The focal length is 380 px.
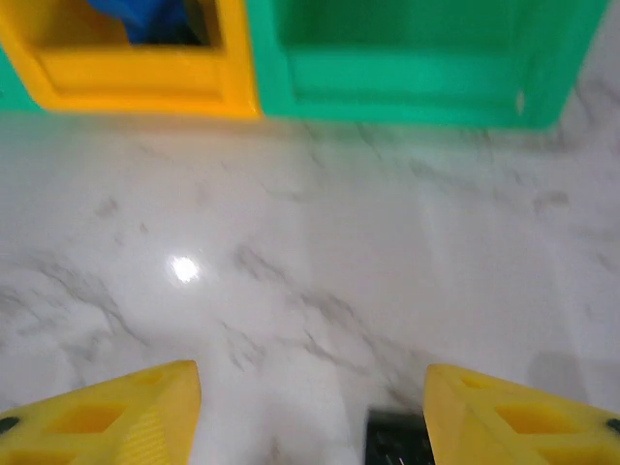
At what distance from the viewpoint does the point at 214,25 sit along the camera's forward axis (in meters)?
0.20

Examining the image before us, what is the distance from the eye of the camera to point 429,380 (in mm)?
89

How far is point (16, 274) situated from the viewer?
217 mm

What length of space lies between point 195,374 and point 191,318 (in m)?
0.11

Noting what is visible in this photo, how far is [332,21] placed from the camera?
199 millimetres

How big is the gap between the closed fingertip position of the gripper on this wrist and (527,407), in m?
0.05

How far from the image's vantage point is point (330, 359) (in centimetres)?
17.7

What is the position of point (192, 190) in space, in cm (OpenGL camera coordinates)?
(-6.3, 2.4, -20.4)

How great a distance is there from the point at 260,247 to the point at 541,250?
0.13 meters

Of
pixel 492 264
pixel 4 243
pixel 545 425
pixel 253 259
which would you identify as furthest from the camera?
pixel 4 243

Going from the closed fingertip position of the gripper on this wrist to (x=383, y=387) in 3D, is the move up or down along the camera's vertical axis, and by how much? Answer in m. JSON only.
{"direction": "down", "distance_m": 0.032}

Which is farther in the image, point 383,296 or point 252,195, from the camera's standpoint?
point 252,195

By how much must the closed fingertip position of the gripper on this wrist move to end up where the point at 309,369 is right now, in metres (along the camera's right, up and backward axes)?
(-0.001, -0.027, -0.085)

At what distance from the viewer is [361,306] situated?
17.8cm

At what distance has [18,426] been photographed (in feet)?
0.20

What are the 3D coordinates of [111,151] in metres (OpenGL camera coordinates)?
(-0.114, 0.048, -0.218)

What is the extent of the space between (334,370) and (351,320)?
0.02 meters

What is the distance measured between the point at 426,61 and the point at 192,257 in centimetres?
14.2

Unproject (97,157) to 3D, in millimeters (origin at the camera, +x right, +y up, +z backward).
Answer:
(-123, 45, -219)

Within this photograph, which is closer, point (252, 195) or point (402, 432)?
point (402, 432)

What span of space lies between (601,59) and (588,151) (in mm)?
45

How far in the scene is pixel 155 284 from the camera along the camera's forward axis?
0.20 metres

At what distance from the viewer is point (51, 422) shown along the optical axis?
0.06 m

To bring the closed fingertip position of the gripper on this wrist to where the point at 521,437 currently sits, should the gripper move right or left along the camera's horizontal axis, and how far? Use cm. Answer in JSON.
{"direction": "right", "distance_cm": 3.3}

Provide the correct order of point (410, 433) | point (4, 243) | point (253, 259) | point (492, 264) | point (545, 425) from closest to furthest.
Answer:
point (545, 425) → point (410, 433) → point (492, 264) → point (253, 259) → point (4, 243)

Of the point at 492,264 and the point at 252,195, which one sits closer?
the point at 492,264

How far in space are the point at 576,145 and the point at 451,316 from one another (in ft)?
0.32
